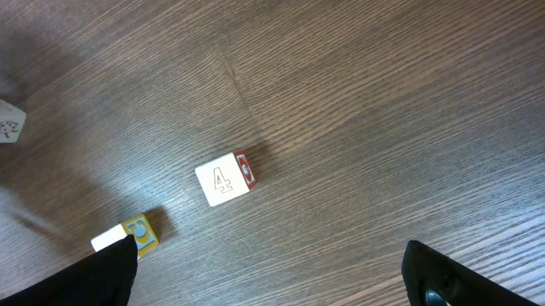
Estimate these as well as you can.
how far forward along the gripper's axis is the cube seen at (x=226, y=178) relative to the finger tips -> ~3.6 in
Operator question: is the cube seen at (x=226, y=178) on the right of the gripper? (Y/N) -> N
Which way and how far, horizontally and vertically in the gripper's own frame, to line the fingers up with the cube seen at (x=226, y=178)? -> 1.2 in to the left / 0.9 in down
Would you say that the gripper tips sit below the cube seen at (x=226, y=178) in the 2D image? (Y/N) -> Y
